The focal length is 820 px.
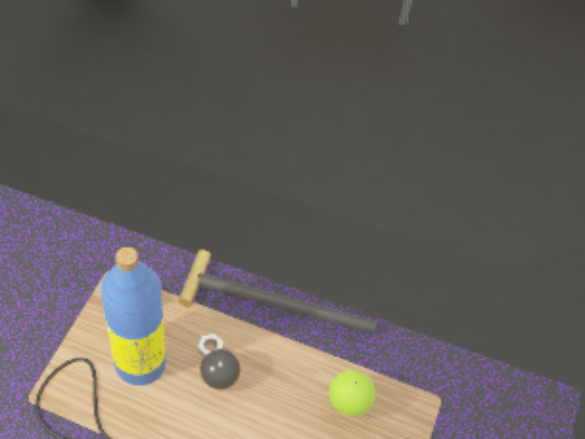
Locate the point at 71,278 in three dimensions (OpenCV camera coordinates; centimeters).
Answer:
(-39.7, 10.6, 143.7)

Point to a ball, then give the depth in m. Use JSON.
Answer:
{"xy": [219, 369], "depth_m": 1.283}

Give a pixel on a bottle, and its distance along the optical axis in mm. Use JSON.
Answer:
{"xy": [135, 319], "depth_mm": 1152}

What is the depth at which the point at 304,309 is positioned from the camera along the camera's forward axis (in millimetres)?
1416

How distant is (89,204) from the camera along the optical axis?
7.654ft

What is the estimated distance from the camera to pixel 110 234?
1.505m

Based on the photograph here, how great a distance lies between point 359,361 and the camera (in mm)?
1390

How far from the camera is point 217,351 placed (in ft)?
4.278

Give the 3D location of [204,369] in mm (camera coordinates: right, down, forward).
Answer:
(-140, 240, 1293)

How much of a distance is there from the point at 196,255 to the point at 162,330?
251mm

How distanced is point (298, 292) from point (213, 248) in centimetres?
84.5

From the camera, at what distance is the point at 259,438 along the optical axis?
1.284 metres

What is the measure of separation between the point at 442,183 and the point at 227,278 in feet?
3.893

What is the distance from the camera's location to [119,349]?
1234mm

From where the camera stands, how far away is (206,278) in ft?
4.698

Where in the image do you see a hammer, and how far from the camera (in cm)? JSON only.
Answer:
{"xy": [265, 298], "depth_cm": 142.1}
